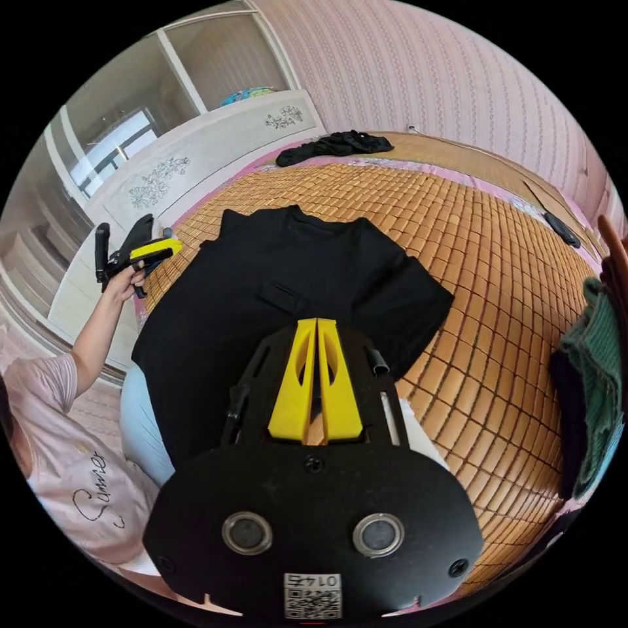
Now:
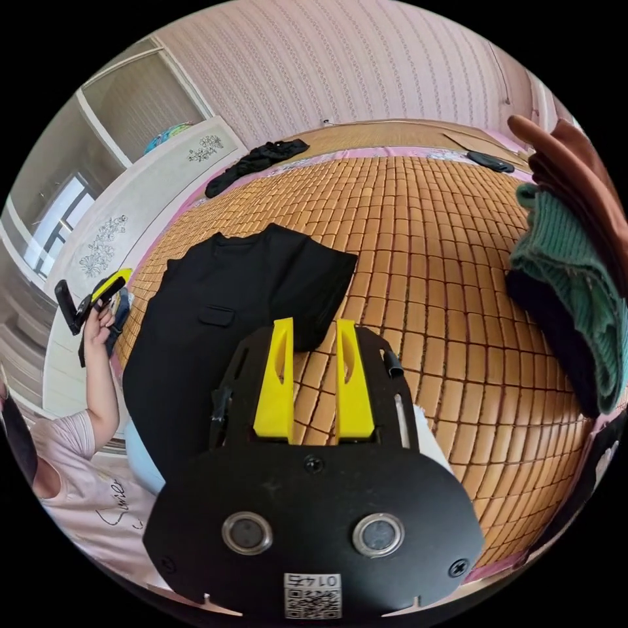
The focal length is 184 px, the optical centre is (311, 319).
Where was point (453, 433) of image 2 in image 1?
[472, 476]
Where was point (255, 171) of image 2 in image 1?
[334, 155]
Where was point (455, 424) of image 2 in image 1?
[476, 468]
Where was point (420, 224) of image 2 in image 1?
[498, 274]
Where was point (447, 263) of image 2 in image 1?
[512, 322]
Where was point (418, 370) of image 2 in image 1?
[466, 413]
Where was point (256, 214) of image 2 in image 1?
[334, 199]
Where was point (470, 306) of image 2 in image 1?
[518, 369]
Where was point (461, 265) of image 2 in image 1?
[522, 329]
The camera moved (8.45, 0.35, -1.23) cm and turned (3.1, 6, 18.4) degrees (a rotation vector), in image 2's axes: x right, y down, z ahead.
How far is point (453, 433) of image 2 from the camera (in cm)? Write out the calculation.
In image 1: (472, 476)
Lens distortion: too large to triangulate
Depth ≈ 15.5 cm
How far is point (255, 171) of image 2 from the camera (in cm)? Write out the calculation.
In image 1: (334, 155)
Lens distortion: too large to triangulate
Depth ≈ 87.5 cm
